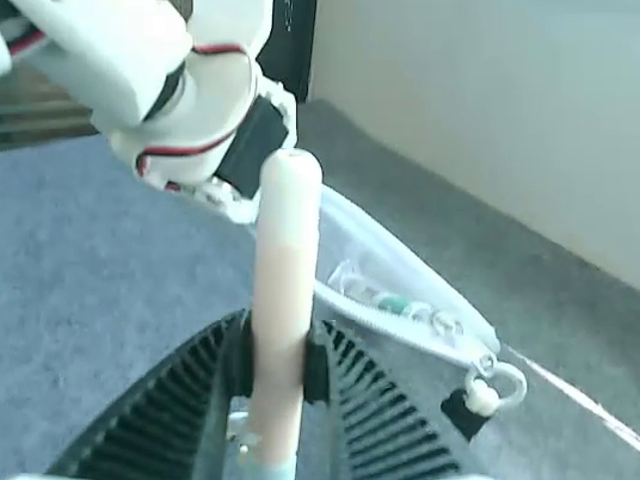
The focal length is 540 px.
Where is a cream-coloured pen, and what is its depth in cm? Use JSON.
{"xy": [283, 262], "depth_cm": 10.8}
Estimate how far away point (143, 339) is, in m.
0.37
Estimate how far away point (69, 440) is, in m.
0.30
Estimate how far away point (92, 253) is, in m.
0.44
